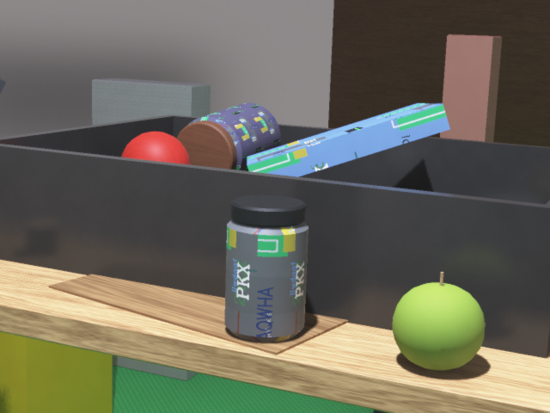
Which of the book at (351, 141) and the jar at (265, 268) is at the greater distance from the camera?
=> The book is farther.
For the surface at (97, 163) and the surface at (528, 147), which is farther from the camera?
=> The surface at (528, 147) is farther.
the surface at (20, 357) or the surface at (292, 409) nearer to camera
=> Going with the surface at (20, 357).
